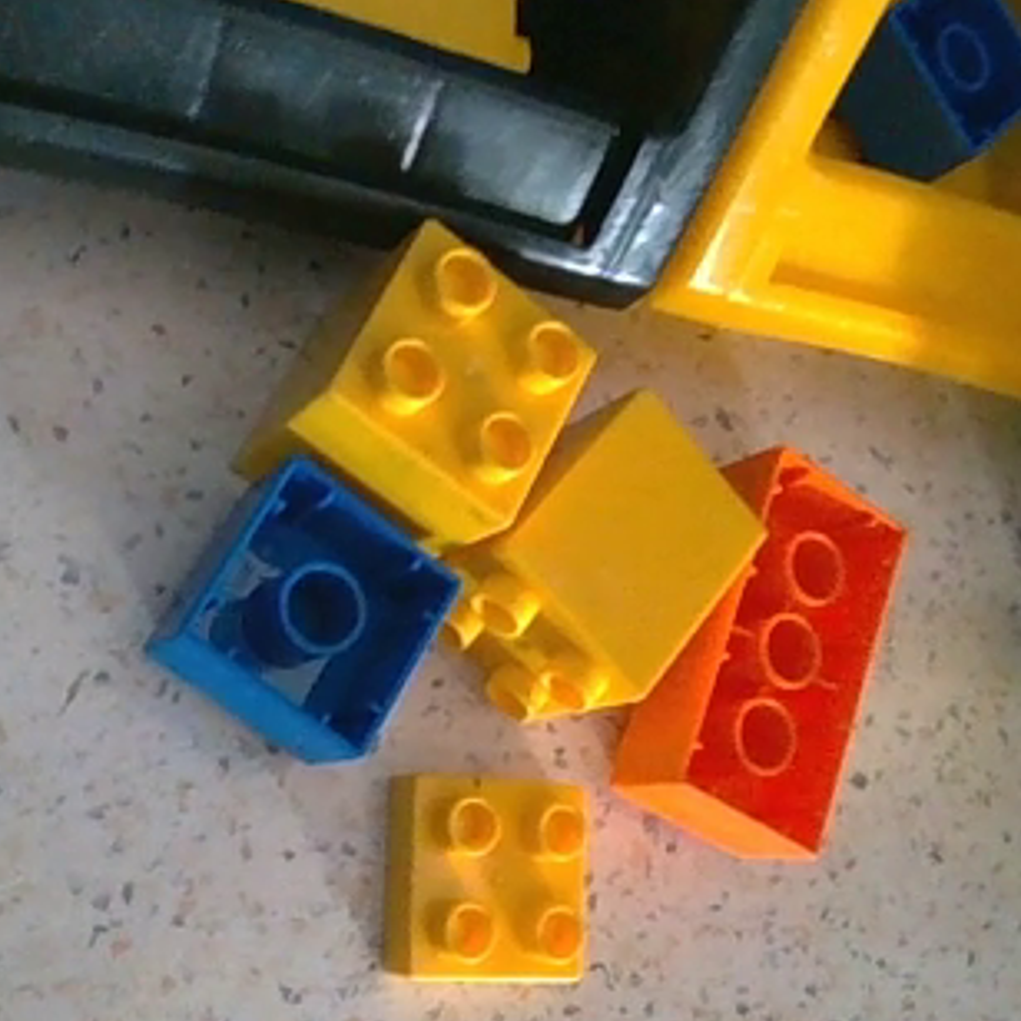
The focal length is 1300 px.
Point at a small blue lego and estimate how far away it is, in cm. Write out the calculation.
Location: (309, 611)
Edges: (241, 716), (380, 518)
Size in pixels = sqrt((380 - 241)**2 + (716 - 518)**2) = 242 px
Physical size ~ 3.5 cm
Depth = focal length * physical size / size in pixels = 1300 * 3.5 / 242 = 18.8 cm
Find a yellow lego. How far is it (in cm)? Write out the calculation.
Location: (485, 856)
Edges: (484, 978), (490, 779)
Size in pixels = sqrt((490 - 484)**2 + (978 - 779)**2) = 199 px
Physical size ~ 3.1 cm
Depth = focal length * physical size / size in pixels = 1300 * 3.1 / 199 = 20.3 cm
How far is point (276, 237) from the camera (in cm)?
20.9
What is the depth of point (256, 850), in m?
0.197
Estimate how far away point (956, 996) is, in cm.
25.5
